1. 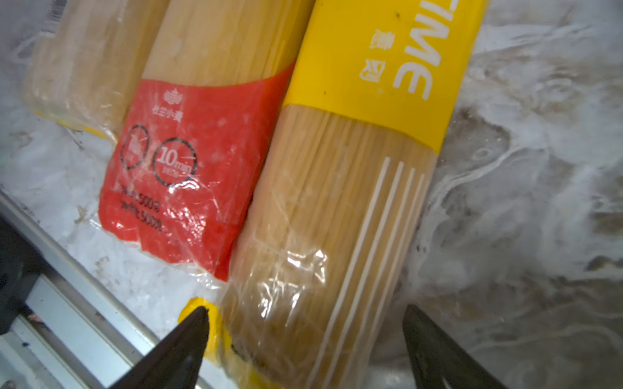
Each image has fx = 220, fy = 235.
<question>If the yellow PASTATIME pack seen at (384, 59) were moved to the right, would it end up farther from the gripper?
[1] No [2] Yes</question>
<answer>2</answer>
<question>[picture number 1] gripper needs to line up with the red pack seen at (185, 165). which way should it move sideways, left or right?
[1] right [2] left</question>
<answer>2</answer>
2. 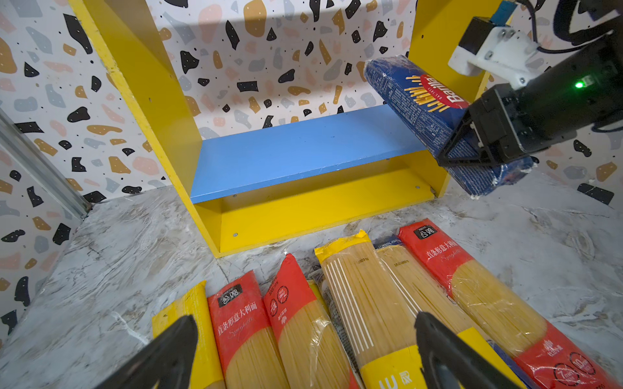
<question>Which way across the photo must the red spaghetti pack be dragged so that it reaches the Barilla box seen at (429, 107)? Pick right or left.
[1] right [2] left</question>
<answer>2</answer>
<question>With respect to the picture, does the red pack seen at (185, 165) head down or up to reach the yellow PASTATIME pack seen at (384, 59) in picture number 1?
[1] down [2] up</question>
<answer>2</answer>
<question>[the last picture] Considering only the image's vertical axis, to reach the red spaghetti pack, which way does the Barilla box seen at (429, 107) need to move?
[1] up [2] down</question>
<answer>2</answer>
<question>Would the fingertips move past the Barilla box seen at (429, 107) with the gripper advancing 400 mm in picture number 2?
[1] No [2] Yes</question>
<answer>2</answer>
